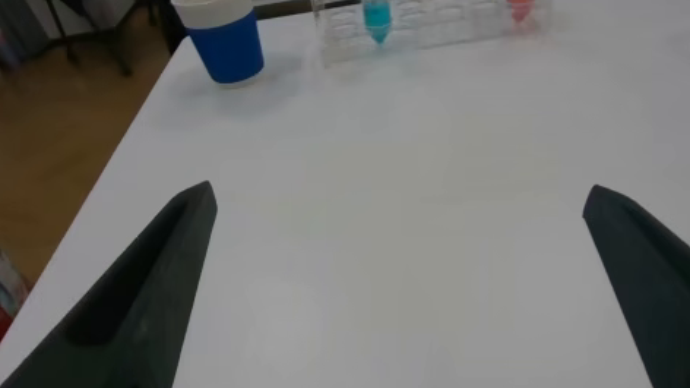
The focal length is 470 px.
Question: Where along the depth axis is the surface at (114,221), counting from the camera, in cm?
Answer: 36.9 cm

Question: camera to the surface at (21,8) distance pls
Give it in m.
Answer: 2.825 m

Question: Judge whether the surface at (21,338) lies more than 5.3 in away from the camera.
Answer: yes

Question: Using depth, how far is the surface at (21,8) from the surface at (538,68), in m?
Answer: 3.282 m

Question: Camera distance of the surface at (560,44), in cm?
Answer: 46.5 cm

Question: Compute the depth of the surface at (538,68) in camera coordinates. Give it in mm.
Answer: 438 mm

